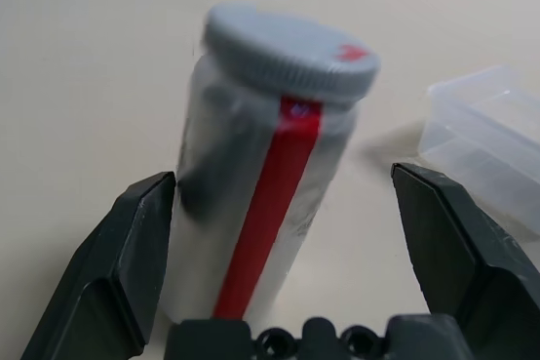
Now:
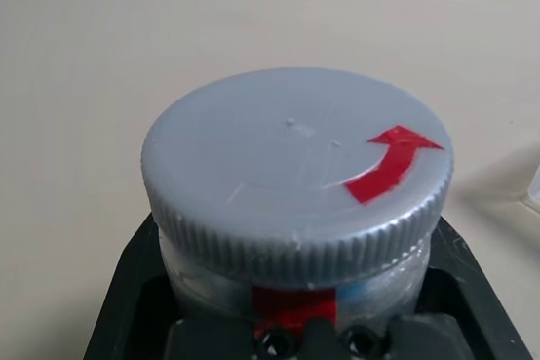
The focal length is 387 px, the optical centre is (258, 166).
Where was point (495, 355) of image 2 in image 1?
on the gripper
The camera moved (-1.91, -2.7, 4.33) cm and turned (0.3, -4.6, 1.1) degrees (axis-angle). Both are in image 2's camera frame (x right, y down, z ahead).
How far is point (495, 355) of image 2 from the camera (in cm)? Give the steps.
In image 1: it moves with the camera, so can't triangulate
Depth by eye ≈ 6.2 cm
